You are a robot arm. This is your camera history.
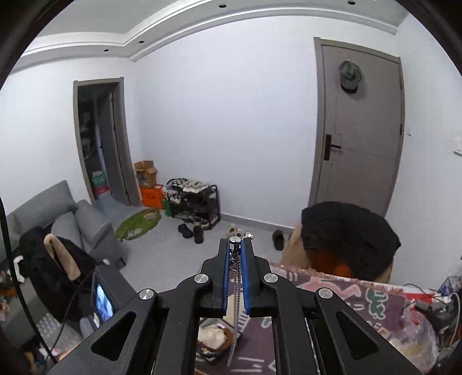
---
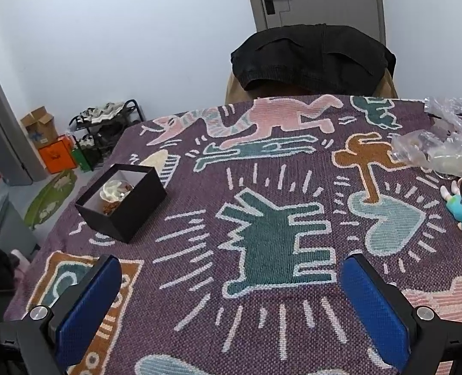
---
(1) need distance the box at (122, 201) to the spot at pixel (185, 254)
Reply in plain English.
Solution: It comes to 0.12 metres.
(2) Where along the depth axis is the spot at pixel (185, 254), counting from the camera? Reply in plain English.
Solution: Roughly 0.34 metres from the viewpoint.
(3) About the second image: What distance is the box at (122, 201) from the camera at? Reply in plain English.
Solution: I'd say 0.36 metres.
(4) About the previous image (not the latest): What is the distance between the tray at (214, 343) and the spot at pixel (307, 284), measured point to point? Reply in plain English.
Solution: Close to 0.35 metres.
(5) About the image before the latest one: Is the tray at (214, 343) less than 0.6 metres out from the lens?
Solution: Yes.
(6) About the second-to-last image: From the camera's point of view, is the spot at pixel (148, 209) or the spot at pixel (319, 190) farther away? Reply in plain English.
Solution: That's the spot at pixel (148, 209).
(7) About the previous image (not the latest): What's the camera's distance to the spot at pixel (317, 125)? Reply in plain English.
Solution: I'd say 1.35 metres.
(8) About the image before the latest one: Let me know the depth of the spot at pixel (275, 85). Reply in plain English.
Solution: Maybe 1.35 metres.
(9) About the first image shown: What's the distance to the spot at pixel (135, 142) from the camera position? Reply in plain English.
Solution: Estimated at 2.28 metres.
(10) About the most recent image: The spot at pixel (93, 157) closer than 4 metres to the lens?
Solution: Yes.
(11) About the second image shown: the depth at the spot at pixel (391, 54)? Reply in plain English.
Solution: It's 0.64 metres away.
